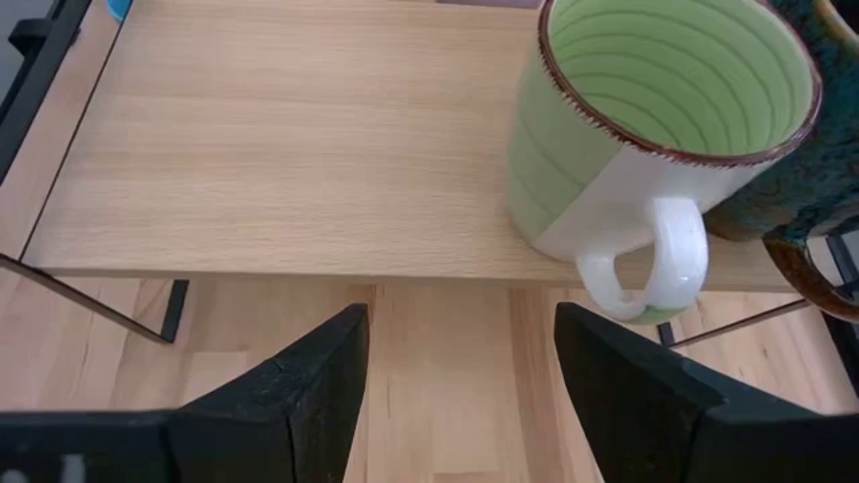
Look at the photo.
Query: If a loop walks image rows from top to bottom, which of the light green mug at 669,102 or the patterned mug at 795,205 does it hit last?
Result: the patterned mug
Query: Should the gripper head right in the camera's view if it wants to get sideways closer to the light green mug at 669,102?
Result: yes
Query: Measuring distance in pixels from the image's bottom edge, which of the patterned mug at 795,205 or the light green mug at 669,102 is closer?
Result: the patterned mug
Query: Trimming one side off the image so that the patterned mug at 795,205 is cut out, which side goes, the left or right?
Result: right
